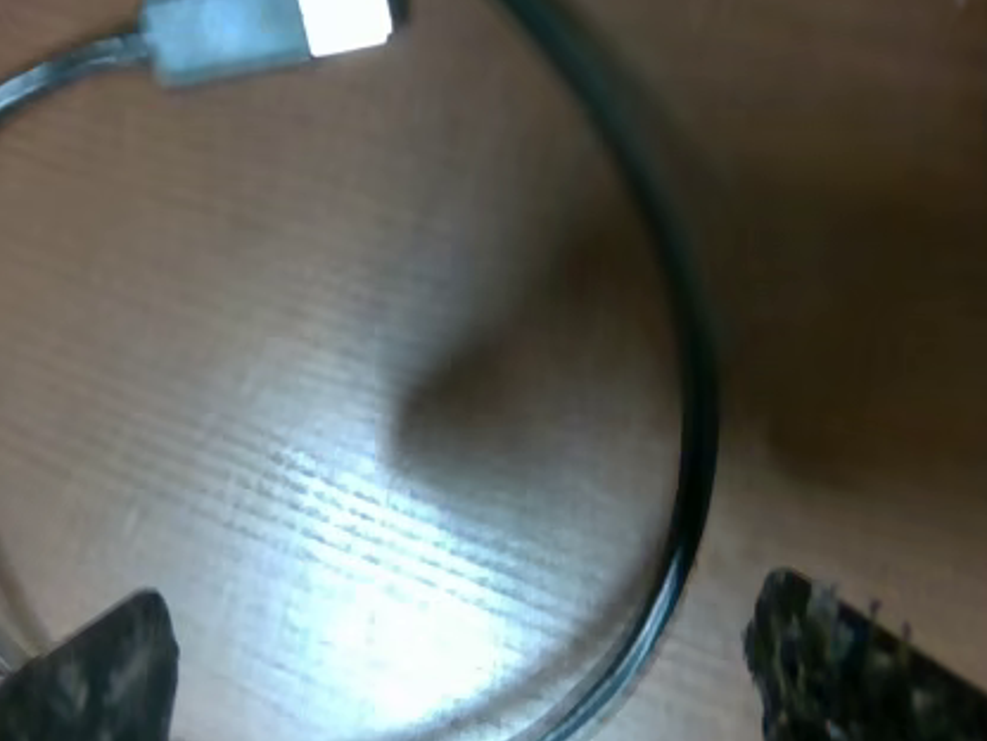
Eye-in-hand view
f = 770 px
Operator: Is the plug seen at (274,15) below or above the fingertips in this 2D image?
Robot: Above.
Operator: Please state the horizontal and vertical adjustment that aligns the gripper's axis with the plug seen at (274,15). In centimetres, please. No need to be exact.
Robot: 3 cm to the left and 7 cm up.
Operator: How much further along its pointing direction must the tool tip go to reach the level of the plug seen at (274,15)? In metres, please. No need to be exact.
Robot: 0.06 m.
